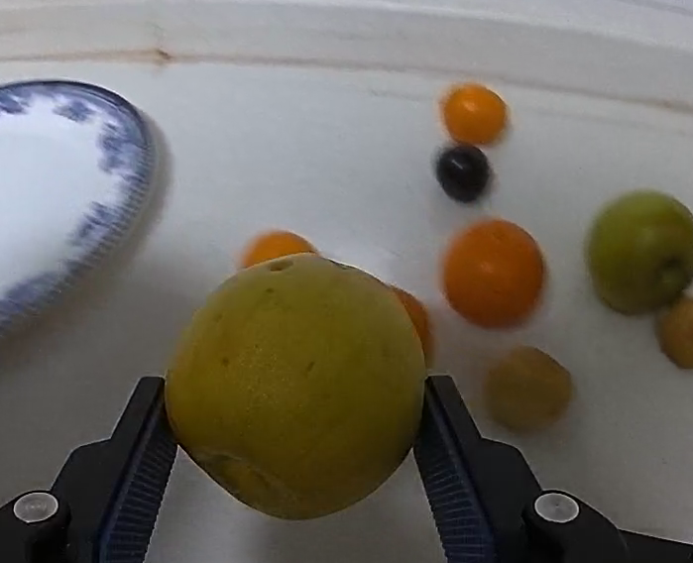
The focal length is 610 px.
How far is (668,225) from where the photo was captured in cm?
20.6

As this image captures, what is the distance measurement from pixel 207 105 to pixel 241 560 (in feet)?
0.839

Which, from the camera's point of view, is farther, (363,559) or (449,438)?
(363,559)

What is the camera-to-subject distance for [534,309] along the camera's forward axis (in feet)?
0.727

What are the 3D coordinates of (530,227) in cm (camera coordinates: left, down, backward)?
(-8.4, -2.3, -27.0)

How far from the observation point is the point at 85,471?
8.5 cm

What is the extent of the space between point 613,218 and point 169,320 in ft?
0.578

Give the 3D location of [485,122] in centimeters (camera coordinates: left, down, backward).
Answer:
(-7.1, -7.9, -29.5)

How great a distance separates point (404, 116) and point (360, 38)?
0.209ft

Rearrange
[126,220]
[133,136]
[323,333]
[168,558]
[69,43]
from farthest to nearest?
[69,43] > [133,136] > [126,220] > [168,558] > [323,333]

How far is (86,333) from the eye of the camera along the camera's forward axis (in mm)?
225

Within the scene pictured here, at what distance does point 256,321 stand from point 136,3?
33.6 centimetres

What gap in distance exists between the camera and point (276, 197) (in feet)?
0.922

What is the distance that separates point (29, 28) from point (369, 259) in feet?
1.037

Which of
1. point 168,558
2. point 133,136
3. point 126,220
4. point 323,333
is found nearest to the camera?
point 323,333

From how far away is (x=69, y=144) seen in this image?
301mm

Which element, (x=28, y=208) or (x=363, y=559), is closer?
(x=363, y=559)

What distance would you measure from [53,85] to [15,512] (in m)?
0.330

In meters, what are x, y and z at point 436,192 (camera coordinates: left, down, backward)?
(-0.043, -0.041, -0.286)

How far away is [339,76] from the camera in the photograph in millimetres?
358

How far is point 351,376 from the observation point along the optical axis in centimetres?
9.7

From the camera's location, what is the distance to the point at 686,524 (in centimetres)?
17.3

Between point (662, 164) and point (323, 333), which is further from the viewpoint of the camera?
point (662, 164)
